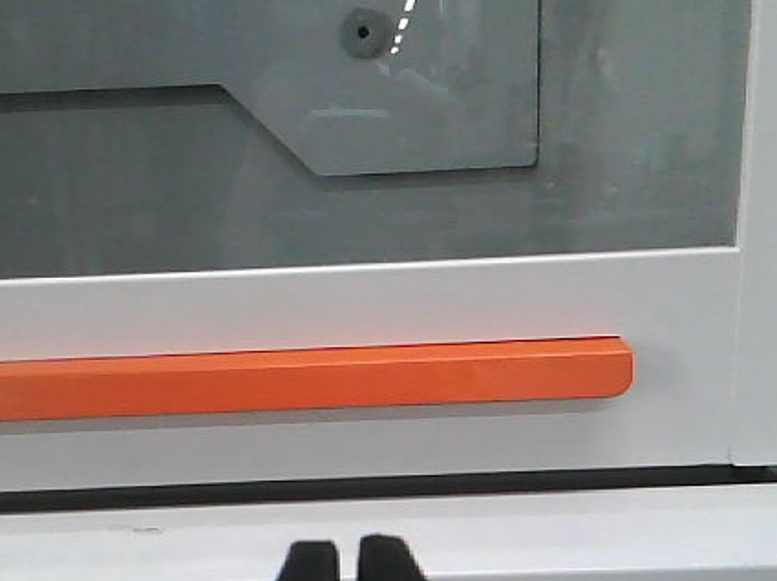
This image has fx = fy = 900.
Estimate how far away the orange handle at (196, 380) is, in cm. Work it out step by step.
Physical span ≈ 2.8 cm
Opposite edges: (195, 354), (198, 413)
Span in pixels = √((198 - 195)² + (413 - 354)²) = 59 px
Depth = focal length · physical span / span in pixels = 900 · 2.8 / 59 = 42.7 cm
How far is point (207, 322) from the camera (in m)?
0.422
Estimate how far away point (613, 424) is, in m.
0.436
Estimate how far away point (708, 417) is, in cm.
43.4
